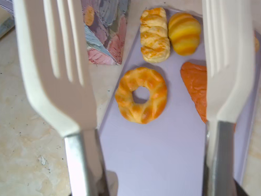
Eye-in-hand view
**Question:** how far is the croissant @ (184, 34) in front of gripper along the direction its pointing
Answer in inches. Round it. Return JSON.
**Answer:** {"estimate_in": 11}

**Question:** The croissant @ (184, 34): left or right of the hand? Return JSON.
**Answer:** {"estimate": "right"}

